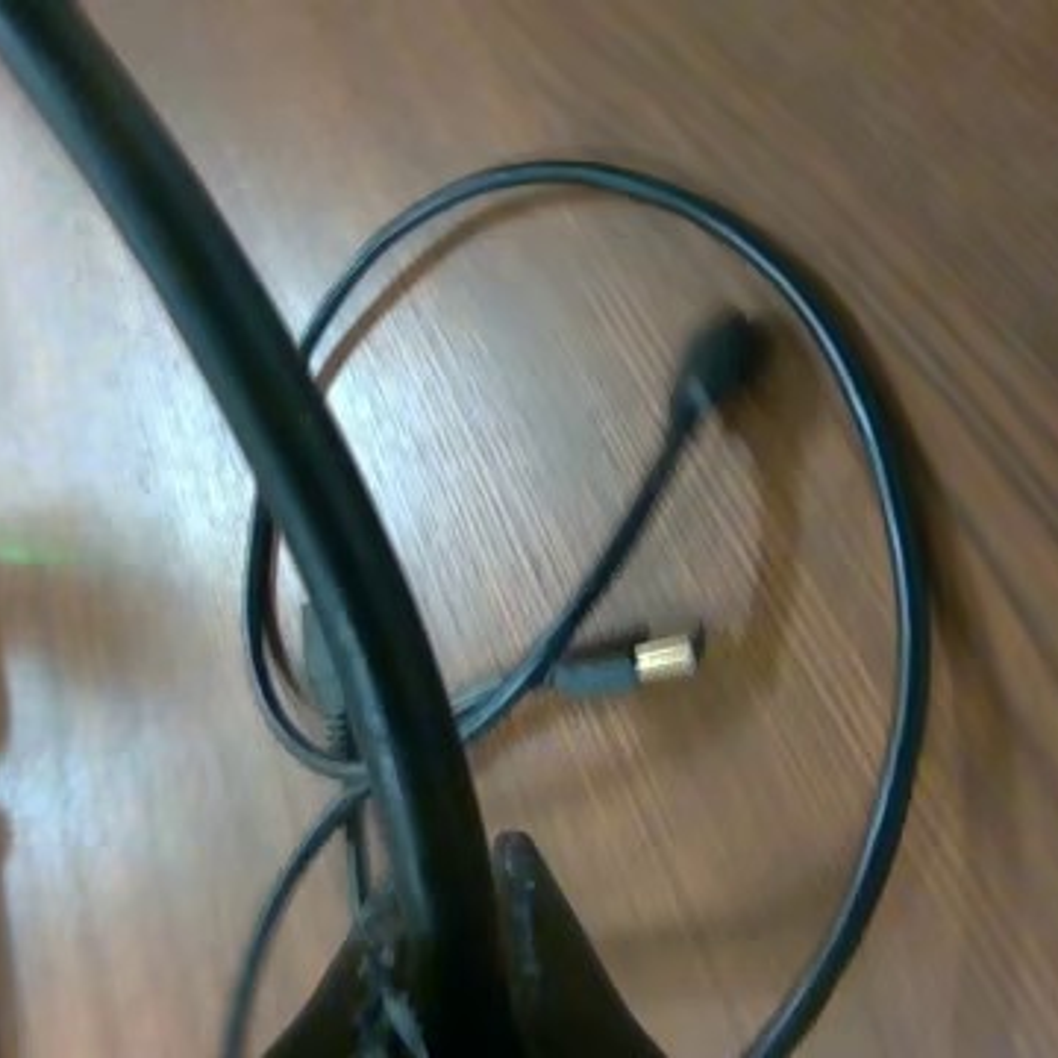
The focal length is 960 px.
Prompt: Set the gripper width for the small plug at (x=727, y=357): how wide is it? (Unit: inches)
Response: approx. 0.6 inches

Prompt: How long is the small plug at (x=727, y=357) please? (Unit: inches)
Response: approx. 0.9 inches

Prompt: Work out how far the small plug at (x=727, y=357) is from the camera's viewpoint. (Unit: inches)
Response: approx. 8.0 inches

